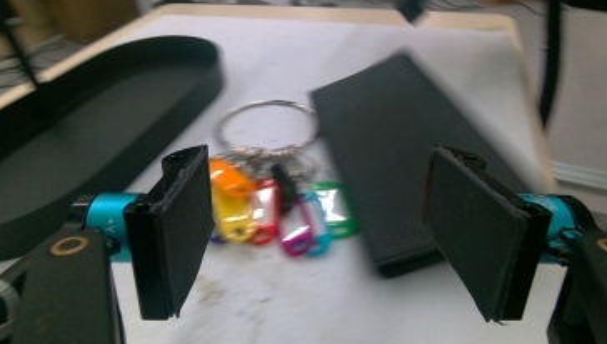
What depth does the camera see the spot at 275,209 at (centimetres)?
Roughly 22.7 centimeters

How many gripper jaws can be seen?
There are two gripper jaws in view.

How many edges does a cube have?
A cube has twelve edges.

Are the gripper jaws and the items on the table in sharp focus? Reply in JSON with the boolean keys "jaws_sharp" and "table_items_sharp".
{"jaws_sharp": true, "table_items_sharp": false}

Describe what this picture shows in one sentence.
A gripper with two black jaws is held over a white-topped table with a metal ring of colourful tags, a flat black rectangular object and a black tray on it.

